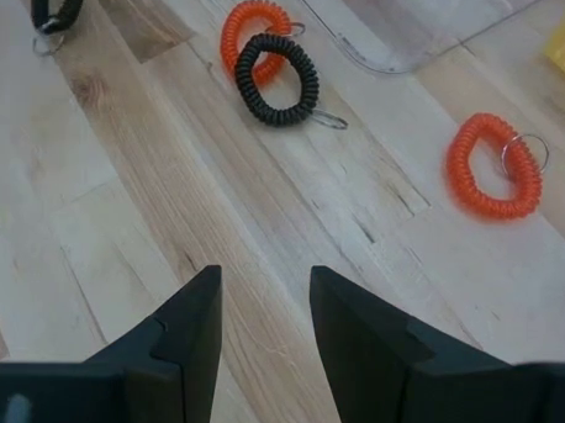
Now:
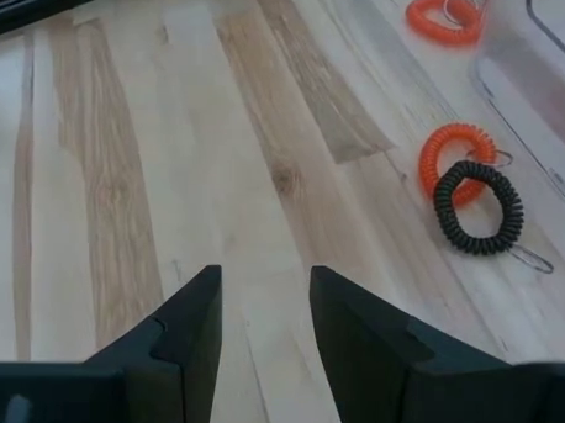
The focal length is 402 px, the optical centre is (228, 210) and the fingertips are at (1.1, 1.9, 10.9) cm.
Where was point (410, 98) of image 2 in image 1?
out of view
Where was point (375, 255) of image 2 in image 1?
[189, 147]
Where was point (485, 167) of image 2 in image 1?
[278, 37]
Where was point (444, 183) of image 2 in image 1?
[243, 59]
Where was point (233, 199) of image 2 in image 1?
[32, 120]
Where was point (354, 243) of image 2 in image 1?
[167, 140]
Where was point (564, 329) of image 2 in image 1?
[363, 179]
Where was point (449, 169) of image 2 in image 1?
[246, 45]
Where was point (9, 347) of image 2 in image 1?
out of view
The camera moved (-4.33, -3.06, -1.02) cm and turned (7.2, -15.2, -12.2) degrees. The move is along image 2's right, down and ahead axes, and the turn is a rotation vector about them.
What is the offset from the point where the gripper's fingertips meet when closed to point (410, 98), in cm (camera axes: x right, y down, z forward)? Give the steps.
Match in image 1: out of view, so can't triangulate
Depth ~ 28.2 cm
Right of the camera ~ 12.9 cm
Down from the camera ~ -8.0 cm
Offset = (right, down, depth) - fingertips = (12.9, -8.0, 28.2) - (1.1, 1.9, 10.9) = (11.8, -9.9, 17.3) cm
Between the fingers? no
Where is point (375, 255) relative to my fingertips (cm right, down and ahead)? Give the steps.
Match in image 1: (189, 147)
Lens distortion: small
Corrected for the turn = (189, 147) rotated by (-7.2, 15.2, 12.2) degrees = (304, 202)
Parallax in x = 304 - 375 = -71 px
Pixels from centre = 304 - 228 = 76 px
Depth = (focal length * move right - pixels from centre * move ahead) / parallax = (402 * (-4.33) - 76 * (-1.02)) / (-71) = (-1740.66 - (-77.52)) / (-71) = -1663.14 / (-71) = 23.4 cm
Right of the camera = (x - centre x) * depth / focal length = (375 - 228) * 23.4 / 402 = 8.6 cm
Down from the camera = (y - centre y) * depth / focal length = (255 - 210) * 23.4 / 402 = 2.6 cm
Offset = (right, down, depth) - fingertips = (8.6, 2.6, 23.4) - (1.1, 1.9, 10.9) = (7.5, 0.7, 12.5) cm
Between the fingers? no
